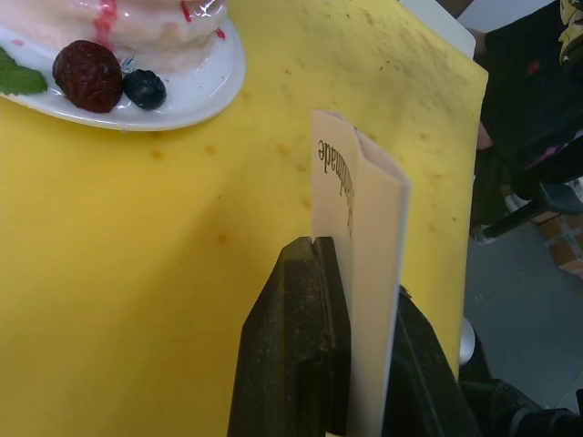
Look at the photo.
Operator: How far does the camera sit from point 405,341 (mm)?
Robot: approx. 62 mm
Operator: If you measured straight from the matchbox at pixel 354,265 to point 342,78 with a ruler, what would you get (mm)?
Robot: approx. 205 mm
Operator: closest to cam between the matchbox at pixel 354,265 and point 19,180?
Robot: the matchbox at pixel 354,265
Operator: How far is point 151,76 from where the picture was taken (mm)?
Robot: approx. 121 mm
Operator: How much distance separates the camera from point 148,31 (mm)?
Robot: approx. 115 mm
Operator: Can you tell how far point 355,102 is from the camera (mm)?
Robot: approx. 230 mm
Operator: Distance, point 148,31 to point 405,341 (mm)?
Robot: approx. 118 mm
Operator: How far off is point 342,78 from whoever took this picture (mm)?
Robot: approx. 237 mm
